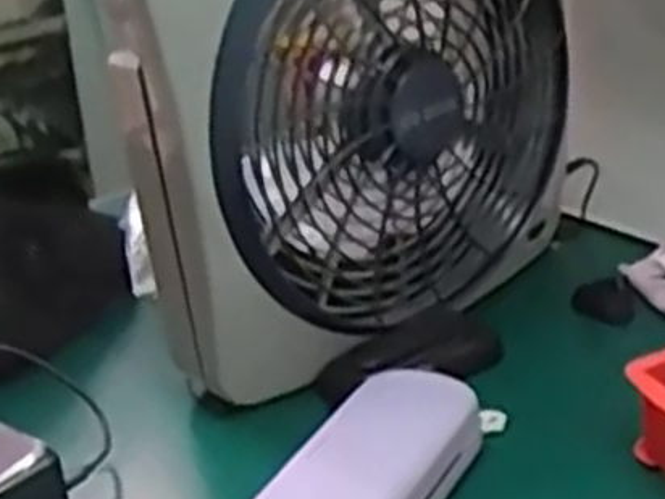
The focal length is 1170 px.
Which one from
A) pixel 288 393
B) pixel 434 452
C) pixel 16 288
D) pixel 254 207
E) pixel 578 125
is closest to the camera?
pixel 434 452

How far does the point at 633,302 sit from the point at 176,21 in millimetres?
351

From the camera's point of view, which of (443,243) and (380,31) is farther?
(443,243)

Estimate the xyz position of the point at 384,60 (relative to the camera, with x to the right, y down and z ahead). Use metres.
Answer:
(0.030, -0.106, 0.655)

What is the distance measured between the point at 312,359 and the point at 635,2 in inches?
13.36

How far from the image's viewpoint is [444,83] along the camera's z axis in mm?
676

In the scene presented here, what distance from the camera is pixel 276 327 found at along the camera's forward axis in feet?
2.18

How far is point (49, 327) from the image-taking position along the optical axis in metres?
0.99

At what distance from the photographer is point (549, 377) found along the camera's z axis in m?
0.71

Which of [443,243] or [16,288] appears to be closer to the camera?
[443,243]

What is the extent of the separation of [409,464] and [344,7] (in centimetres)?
24.7

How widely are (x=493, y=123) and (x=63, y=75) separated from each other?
1.48 metres

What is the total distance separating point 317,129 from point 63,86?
1.51 m

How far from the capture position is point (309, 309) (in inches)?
27.94

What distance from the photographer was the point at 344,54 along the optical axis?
2.115 ft

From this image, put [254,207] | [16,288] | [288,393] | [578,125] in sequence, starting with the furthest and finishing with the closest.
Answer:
[16,288], [578,125], [288,393], [254,207]

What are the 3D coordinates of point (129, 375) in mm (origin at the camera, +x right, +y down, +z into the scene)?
(-140, 87, 826)

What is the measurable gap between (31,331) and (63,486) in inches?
15.78

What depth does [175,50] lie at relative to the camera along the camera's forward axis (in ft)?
1.95

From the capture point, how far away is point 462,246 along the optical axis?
0.76 metres

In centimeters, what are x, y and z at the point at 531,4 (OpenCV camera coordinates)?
(12.3, -15.2, 71.8)

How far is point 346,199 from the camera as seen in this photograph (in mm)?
682
